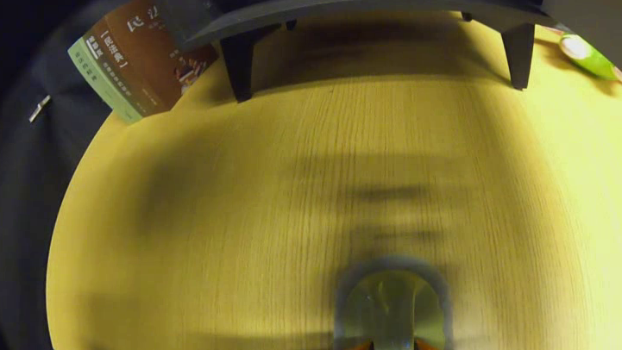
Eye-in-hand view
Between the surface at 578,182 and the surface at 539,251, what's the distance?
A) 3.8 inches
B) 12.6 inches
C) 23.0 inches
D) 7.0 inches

A) 3.8 inches

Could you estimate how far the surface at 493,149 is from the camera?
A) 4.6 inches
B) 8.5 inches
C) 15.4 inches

B) 8.5 inches

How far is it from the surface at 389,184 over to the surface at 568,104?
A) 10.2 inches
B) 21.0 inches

A) 10.2 inches

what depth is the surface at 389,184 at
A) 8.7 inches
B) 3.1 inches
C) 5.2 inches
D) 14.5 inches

A) 8.7 inches

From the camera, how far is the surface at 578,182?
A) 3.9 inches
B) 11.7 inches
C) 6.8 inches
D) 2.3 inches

C) 6.8 inches

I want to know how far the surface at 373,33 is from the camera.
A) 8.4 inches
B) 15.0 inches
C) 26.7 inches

B) 15.0 inches

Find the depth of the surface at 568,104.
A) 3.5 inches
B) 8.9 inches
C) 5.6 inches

B) 8.9 inches

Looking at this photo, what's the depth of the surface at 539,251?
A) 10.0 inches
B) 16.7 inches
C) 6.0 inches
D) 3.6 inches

C) 6.0 inches

